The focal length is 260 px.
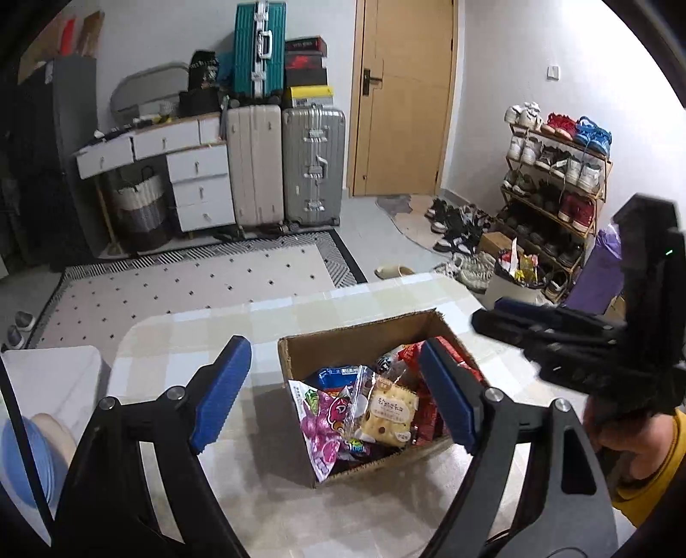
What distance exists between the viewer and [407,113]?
7.271 ft

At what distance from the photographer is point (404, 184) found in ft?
8.80

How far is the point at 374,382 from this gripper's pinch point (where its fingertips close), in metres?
0.24

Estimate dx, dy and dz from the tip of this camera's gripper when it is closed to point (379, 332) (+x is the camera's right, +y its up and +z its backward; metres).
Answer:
(0.056, -0.058, -0.274)

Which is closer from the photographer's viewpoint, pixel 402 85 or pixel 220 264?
pixel 220 264

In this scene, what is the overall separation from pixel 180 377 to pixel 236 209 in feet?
4.54

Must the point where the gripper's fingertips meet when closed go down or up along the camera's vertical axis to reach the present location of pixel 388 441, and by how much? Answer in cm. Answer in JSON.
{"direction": "down", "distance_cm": 18.6}

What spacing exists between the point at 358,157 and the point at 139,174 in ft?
6.18

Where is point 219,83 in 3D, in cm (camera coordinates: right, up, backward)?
(-75.6, 115.3, -117.2)

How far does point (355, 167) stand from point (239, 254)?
140.8 cm

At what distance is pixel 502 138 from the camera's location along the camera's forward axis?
1964 mm

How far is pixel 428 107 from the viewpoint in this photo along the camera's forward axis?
2.24 metres

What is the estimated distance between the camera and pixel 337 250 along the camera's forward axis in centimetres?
169.6

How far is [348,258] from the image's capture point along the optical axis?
5.397 feet

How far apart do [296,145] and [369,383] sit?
1.50 m

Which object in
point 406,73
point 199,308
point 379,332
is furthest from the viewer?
point 406,73

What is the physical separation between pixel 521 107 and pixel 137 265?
3133mm

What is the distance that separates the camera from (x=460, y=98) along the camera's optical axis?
230.3cm

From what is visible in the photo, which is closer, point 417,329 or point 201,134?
point 417,329

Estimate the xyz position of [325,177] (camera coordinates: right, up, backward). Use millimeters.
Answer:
(-120, 625, -1664)

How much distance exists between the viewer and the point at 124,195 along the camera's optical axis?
120.5 centimetres

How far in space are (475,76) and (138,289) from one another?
3.56 metres

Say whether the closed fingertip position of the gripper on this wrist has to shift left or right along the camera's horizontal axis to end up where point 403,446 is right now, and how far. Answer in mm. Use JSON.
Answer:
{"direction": "right", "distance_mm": 79}

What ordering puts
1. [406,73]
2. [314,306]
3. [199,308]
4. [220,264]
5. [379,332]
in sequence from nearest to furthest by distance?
[379,332], [314,306], [199,308], [220,264], [406,73]

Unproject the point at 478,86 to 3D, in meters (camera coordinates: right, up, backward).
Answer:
(1.430, 1.982, -2.021)

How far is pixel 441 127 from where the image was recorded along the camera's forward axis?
243.6cm
